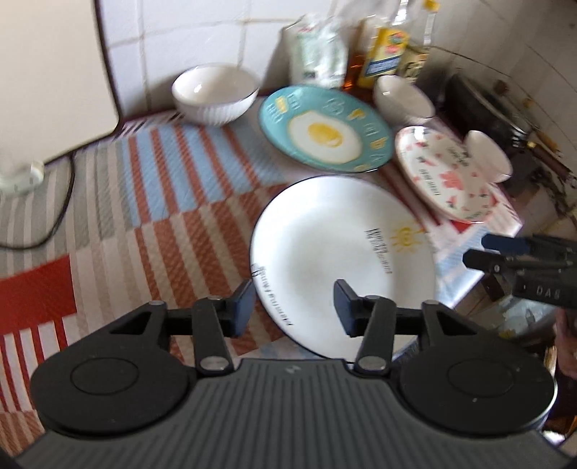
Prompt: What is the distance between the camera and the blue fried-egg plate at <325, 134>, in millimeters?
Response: It's roughly 383 millimeters from the lens.

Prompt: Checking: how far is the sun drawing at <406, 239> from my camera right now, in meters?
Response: Maybe 0.30 meters.

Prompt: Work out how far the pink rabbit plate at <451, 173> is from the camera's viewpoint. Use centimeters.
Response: 41 centimeters or so.

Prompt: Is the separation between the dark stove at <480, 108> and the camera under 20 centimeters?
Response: no

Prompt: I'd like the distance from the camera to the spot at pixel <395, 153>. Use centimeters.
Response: Close to 41 centimeters.

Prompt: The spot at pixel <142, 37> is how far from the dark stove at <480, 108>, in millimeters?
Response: That's roughly 657 millimeters.

